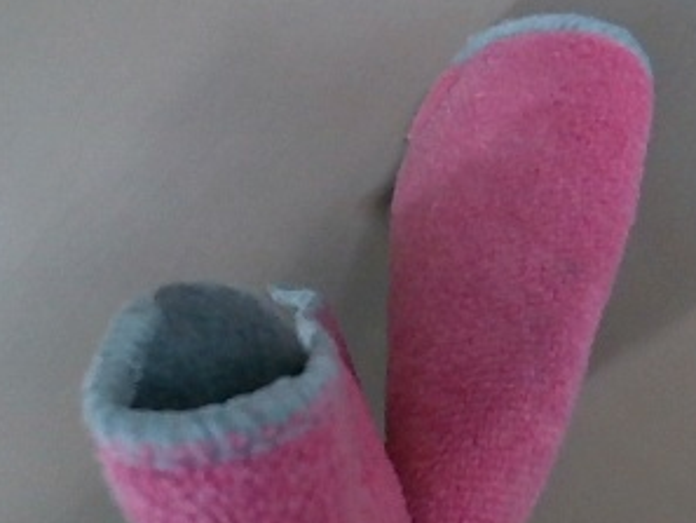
The cloth located at [507, 296] and the surface at [333, 87]: which of them is farther from the lens?
the surface at [333, 87]
Depth estimate for the surface at [176, 449], please. Report lengths in centimeters.
8.8 centimetres
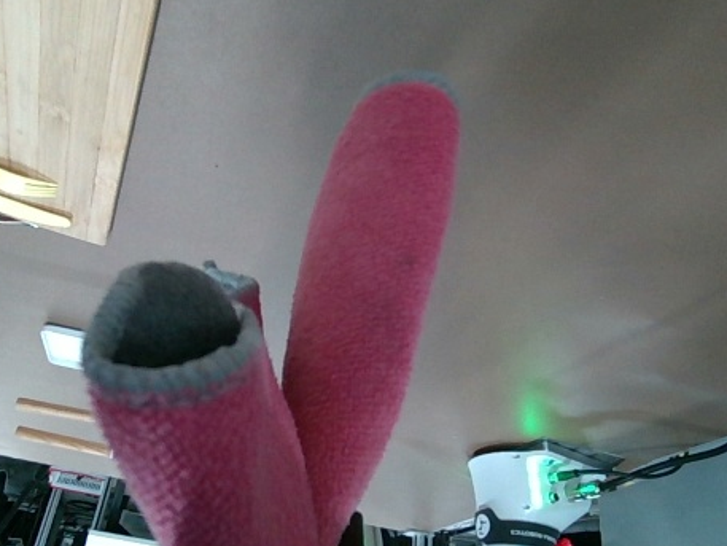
The surface at [605, 11] and the cloth located at [283, 459]: which of them is farther from the lens?
the surface at [605, 11]
Depth estimate for the surface at [552, 152], please. Report lengths in centimeters.
45.6 centimetres
